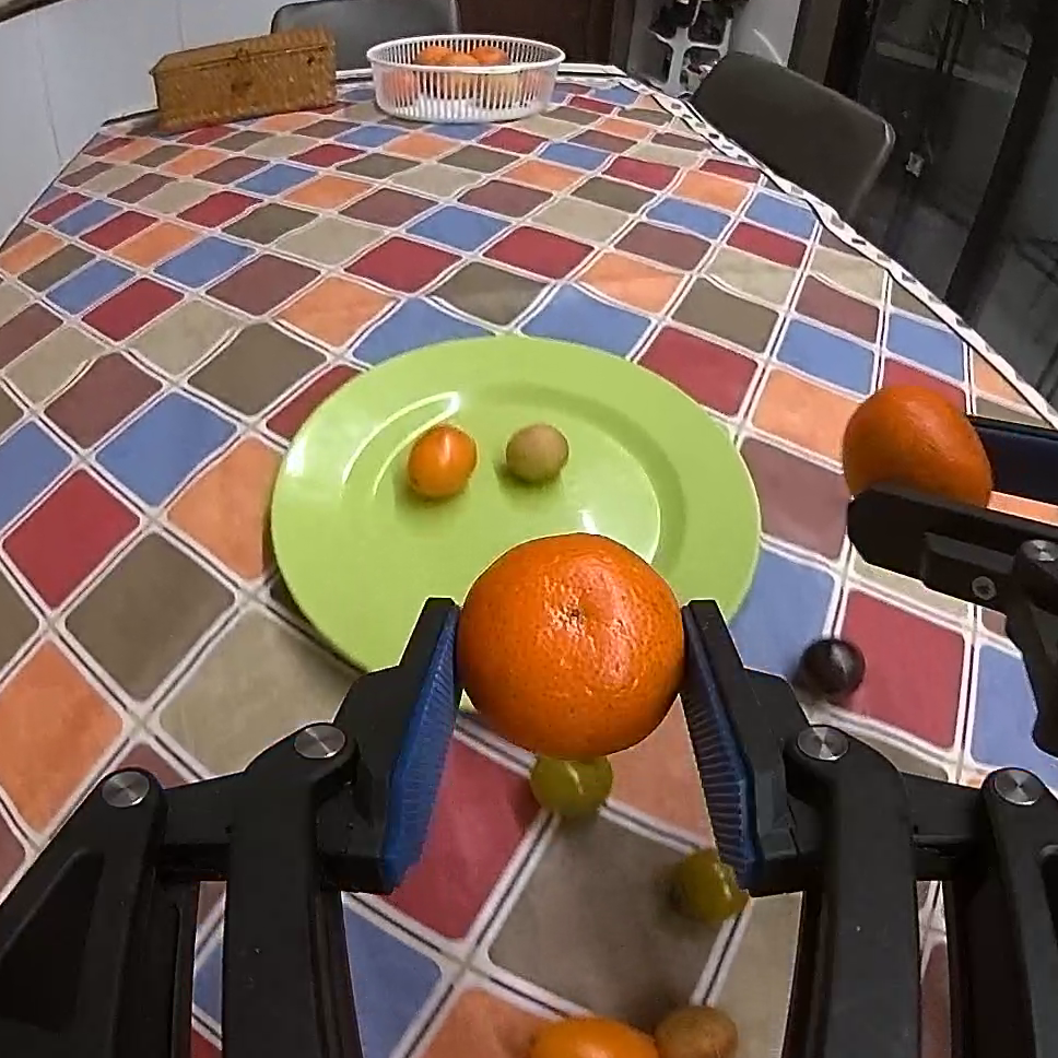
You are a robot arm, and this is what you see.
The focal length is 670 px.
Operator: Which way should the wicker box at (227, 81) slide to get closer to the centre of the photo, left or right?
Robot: right
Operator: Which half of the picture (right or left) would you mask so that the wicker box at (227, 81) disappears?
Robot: left
